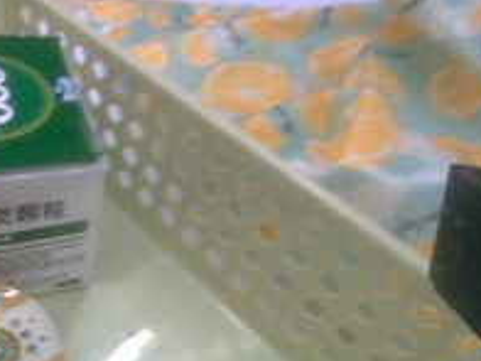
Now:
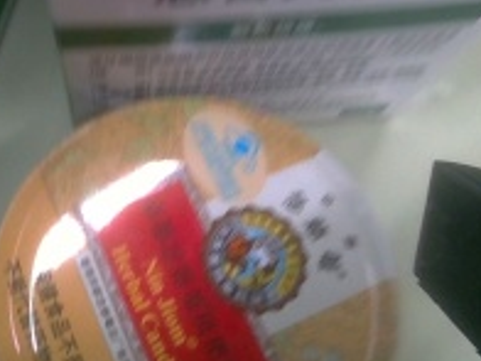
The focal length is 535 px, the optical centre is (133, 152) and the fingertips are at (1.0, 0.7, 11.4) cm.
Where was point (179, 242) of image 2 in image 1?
out of view
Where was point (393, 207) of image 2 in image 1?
[87, 329]
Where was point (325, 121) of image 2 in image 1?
[51, 292]
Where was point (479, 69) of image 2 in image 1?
[136, 257]
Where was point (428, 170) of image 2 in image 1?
[109, 309]
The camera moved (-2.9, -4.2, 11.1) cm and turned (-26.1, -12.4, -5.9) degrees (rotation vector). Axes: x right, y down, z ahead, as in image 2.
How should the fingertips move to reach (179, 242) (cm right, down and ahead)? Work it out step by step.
Same point in image 1: out of view, so can't triangulate
Depth by eye ≈ 9.1 cm
Right of the camera = (x − centre x) × depth ÷ focal length = (179 − 133) × 9.1 ÷ 535 = 0.8 cm
Down from the camera = (y − centre y) × depth ÷ focal length = (242 − 152) × 9.1 ÷ 535 = 1.5 cm
Offset = (right, down, depth) − fingertips = (0.8, 1.5, 9.1) − (1.0, 0.7, 11.4) = (-0.2, 0.8, -2.3) cm
Between the fingers? yes
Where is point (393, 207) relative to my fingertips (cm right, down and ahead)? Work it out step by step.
Same point in image 1: (87, 329)
Lens distortion: small
Without the rotation = (87, 329) rotated by (26.1, 12.4, 5.9) degrees = (200, 79)
Disparity in x = 200 − 393 = -193 px
Pixels from centre = 200 − 133 = 67 px
Depth = (focal length × move right − pixels from centre × move ahead) ÷ disparity = (535 × (-2.9) − 67 × 11.1) ÷ (-193) = (-1551.5 − 743.7) ÷ (-193) = -2295.2 ÷ (-193) = 11.9 cm
Right of the camera = (x − centre x) × depth ÷ focal length = (393 − 133) × 11.9 ÷ 535 = 5.8 cm
Down from the camera = (y − centre y) × depth ÷ focal length = (207 − 152) × 11.9 ÷ 535 = 1.2 cm
Offset = (right, down, depth) − fingertips = (5.8, 1.2, 11.9) − (1.0, 0.7, 11.4) = (4.8, 0.5, 0.5) cm
Between the fingers? maybe
